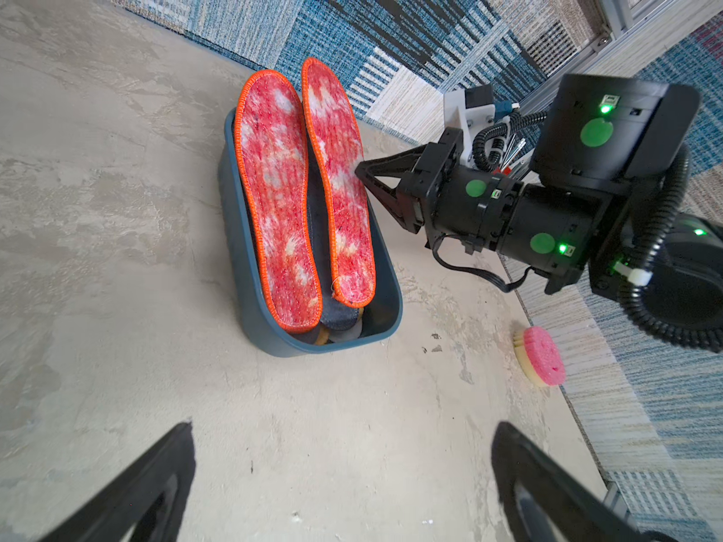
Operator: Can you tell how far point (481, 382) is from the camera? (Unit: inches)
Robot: 18.4 in
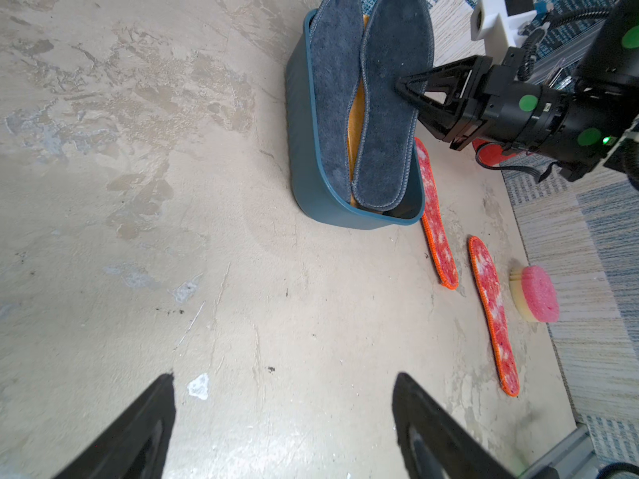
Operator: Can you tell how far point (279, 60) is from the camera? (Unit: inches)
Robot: 13.4 in
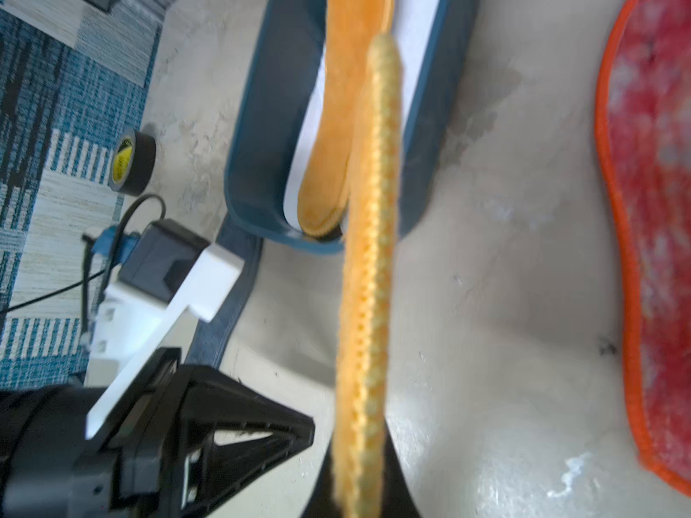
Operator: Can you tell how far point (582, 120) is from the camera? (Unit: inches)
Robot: 6.2 in
